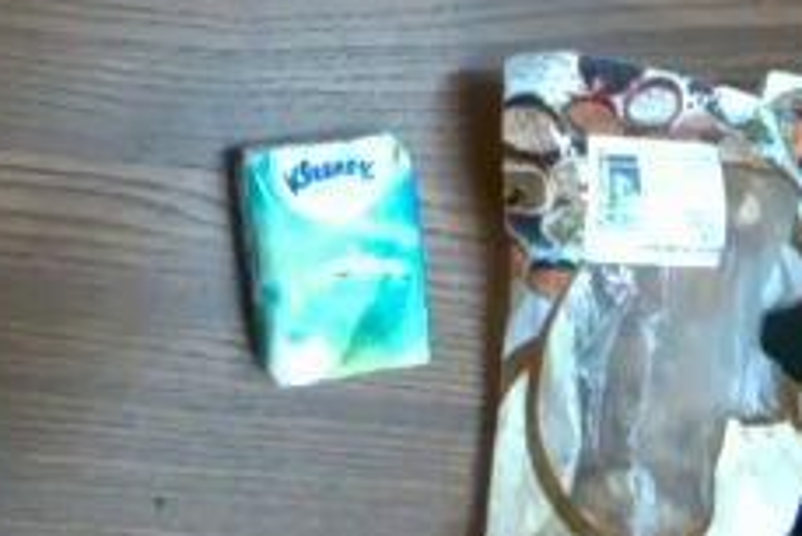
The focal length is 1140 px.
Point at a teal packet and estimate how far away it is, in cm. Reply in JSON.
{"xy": [330, 194], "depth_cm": 35.8}
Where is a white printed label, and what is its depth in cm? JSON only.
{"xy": [660, 176], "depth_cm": 38.4}
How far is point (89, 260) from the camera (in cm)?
37.4
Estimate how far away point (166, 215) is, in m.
0.378
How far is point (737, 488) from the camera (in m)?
0.396
